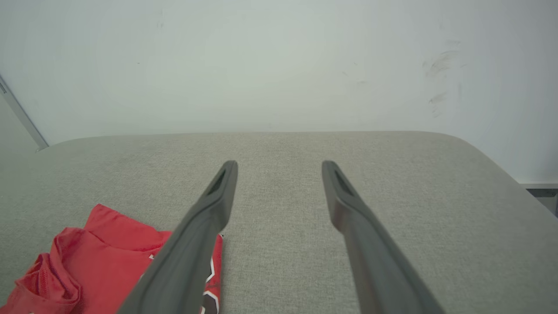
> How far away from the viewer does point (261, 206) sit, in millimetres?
299 mm
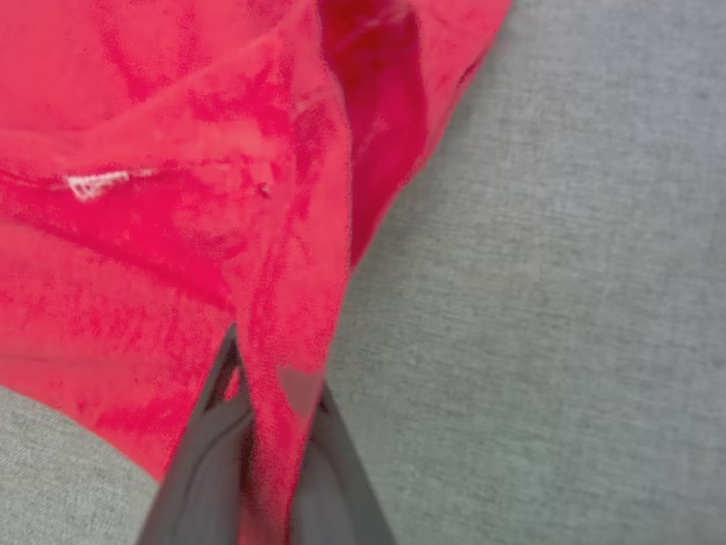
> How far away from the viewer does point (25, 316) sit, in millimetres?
133 mm
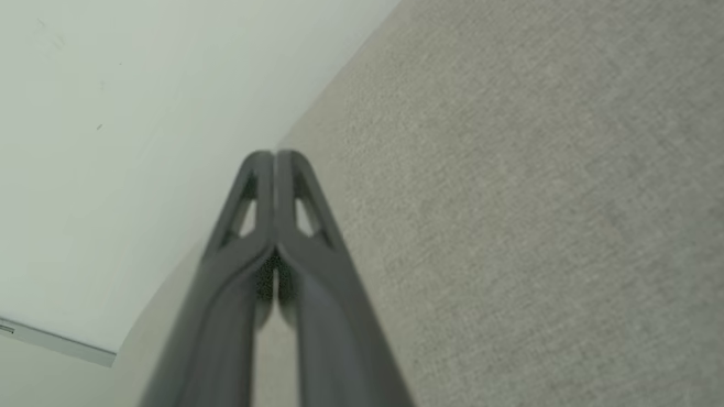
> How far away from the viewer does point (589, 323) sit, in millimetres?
197 mm
